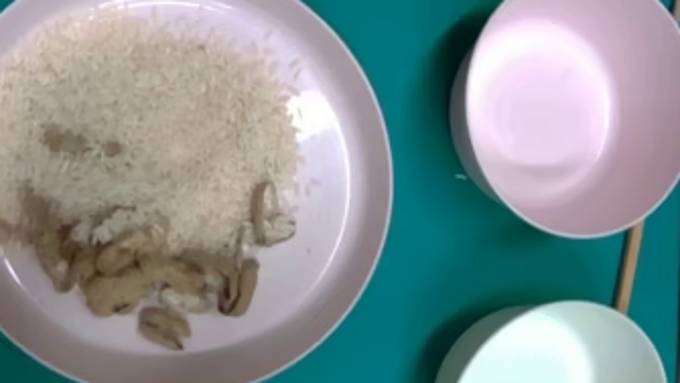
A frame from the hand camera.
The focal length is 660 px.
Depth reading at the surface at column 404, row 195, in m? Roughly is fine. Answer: 0.32 meters
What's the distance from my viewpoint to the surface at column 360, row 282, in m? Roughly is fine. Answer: 0.30 meters
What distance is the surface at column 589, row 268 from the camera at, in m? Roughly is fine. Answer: 0.35 meters
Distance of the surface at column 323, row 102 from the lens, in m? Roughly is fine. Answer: 0.31 meters
